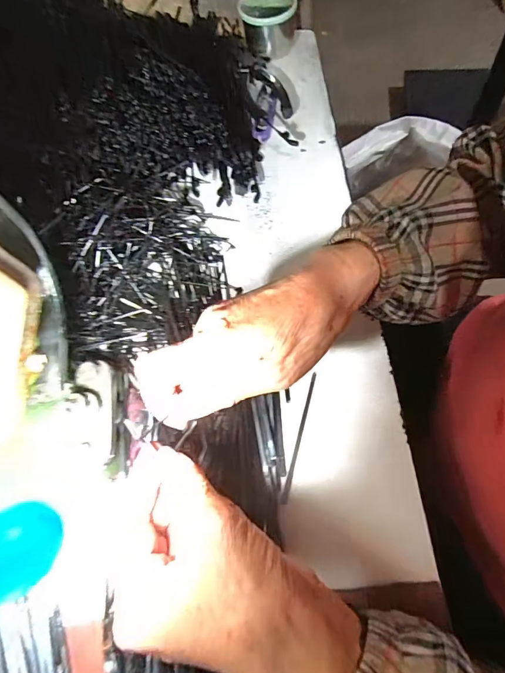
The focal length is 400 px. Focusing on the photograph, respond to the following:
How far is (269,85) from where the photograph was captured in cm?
46.0

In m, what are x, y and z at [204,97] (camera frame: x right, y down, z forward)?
(-0.047, -0.242, 0.389)

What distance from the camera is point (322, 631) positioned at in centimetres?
17.4

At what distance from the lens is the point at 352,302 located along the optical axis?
22.4 centimetres

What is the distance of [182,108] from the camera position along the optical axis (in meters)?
0.38

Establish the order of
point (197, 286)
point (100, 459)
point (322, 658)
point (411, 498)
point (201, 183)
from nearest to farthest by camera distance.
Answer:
point (322, 658) → point (411, 498) → point (100, 459) → point (197, 286) → point (201, 183)

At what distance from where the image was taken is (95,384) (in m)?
0.32

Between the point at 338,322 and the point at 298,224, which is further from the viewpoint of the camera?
the point at 298,224

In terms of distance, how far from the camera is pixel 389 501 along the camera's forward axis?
0.29 metres

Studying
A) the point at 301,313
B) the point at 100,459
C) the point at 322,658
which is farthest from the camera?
the point at 100,459

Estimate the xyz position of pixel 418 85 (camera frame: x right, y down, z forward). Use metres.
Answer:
(0.669, -1.009, 1.445)

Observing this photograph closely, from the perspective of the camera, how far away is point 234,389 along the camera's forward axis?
22.9cm

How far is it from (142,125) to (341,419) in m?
0.32

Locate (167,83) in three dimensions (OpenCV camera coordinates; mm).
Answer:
(-81, -248, 379)

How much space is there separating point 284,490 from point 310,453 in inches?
1.27

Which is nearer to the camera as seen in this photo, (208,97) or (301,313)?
(301,313)

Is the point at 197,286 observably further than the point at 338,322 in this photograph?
Yes

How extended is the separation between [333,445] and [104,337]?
0.714 ft

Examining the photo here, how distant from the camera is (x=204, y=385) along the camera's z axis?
230mm

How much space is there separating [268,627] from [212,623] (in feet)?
0.08

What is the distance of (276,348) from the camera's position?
21.6cm

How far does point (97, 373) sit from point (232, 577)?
192mm

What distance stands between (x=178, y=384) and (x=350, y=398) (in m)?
0.15
